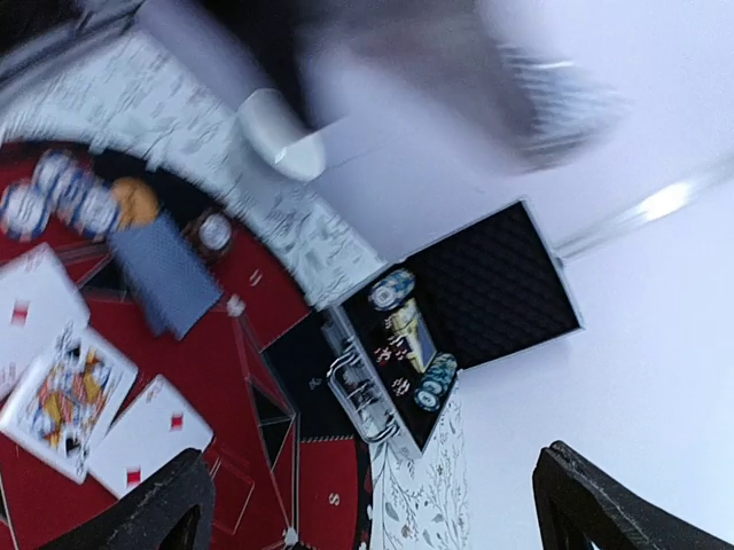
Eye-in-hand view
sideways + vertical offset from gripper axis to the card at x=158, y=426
left: 14.1cm and down: 10.0cm
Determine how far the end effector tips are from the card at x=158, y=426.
19.8cm
